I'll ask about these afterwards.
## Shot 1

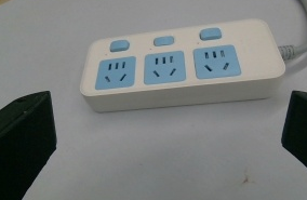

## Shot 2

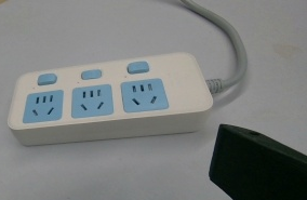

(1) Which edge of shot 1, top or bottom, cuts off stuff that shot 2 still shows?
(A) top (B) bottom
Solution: (A) top
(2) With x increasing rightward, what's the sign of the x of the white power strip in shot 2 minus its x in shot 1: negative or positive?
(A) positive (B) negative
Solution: (B) negative
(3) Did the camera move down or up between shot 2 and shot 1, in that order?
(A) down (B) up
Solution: (A) down
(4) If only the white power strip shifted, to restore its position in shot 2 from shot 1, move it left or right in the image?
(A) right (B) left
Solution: (B) left
